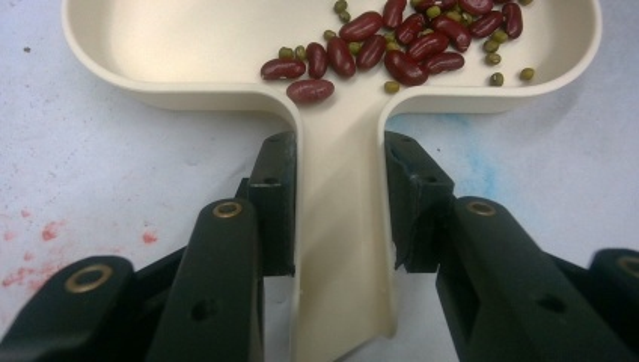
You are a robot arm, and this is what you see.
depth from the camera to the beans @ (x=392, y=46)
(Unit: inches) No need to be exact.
4 inches.

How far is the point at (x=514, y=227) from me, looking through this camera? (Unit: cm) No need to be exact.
6 centimeters.

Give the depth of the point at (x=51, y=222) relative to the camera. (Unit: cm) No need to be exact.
11 centimeters.

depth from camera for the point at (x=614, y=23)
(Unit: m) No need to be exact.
0.13 meters.

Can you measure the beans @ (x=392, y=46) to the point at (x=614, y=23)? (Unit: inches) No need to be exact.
4 inches.

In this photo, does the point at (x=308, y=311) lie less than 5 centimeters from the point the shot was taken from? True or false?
False.

